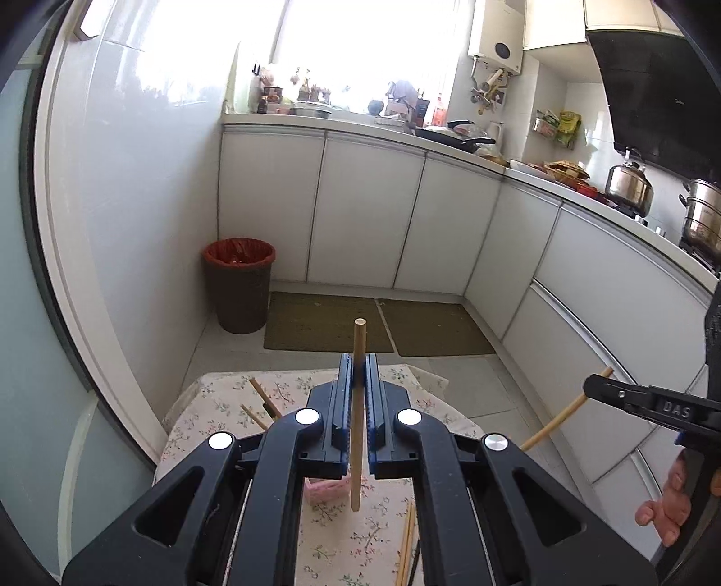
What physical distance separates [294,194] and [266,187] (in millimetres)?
115

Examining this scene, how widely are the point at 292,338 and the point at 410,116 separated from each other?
4.270 ft

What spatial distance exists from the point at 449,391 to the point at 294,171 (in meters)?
0.996

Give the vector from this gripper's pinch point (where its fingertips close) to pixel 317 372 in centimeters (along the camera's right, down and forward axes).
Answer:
(-9.1, 12.4, 42.4)

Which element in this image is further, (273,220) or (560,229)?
(273,220)

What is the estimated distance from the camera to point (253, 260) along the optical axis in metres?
1.025

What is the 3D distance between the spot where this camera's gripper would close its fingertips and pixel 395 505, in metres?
0.371

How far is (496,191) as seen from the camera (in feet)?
3.652

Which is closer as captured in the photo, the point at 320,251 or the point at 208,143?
the point at 208,143

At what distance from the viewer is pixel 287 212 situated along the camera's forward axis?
1.042 metres

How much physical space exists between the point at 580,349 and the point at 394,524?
2.517 feet

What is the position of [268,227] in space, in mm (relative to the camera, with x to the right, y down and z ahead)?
(-375, -272, 1061)

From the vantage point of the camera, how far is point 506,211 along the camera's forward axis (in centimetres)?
107.7

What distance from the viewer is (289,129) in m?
0.865

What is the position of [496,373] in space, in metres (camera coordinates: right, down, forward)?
(0.572, 0.331, 1.046)

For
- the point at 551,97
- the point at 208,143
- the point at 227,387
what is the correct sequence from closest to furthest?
the point at 227,387 → the point at 208,143 → the point at 551,97

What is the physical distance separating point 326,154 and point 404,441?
1.047m

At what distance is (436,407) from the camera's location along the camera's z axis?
20.86 inches

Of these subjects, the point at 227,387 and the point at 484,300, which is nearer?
the point at 227,387

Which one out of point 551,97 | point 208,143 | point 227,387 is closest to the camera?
point 227,387

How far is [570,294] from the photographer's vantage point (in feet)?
2.434

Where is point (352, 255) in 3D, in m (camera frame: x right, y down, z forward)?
(-0.037, -0.171, 1.194)

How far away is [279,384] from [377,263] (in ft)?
2.701

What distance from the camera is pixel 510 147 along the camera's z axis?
4.374ft

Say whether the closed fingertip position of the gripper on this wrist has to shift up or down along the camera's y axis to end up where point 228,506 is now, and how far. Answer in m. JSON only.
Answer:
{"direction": "down", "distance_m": 0.020}

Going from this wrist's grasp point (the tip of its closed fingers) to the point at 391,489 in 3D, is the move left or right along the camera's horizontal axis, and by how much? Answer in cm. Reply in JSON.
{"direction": "right", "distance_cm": 5.0}

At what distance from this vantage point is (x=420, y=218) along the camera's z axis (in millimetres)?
1142
